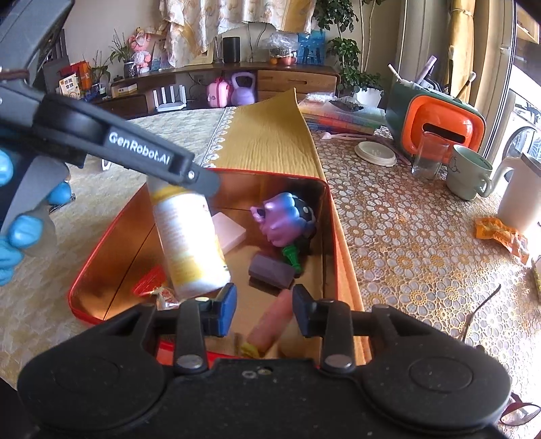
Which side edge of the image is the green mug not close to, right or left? left
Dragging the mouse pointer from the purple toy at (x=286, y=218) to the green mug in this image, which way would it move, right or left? right
